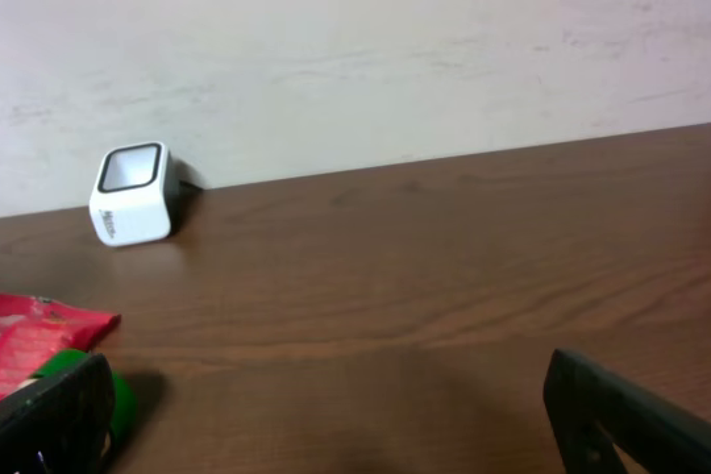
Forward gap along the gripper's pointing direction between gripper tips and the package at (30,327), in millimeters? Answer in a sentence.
The gripper's remaining advance to be level with the package at (30,327) is 206 mm.
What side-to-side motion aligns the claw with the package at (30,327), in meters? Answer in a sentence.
For the fingers to line up with the package at (30,327), the hand should shift 0.237 m left.
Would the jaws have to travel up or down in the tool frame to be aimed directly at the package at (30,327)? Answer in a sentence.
To aim directly at the package at (30,327), the end effector must shift, in its own frame, down.
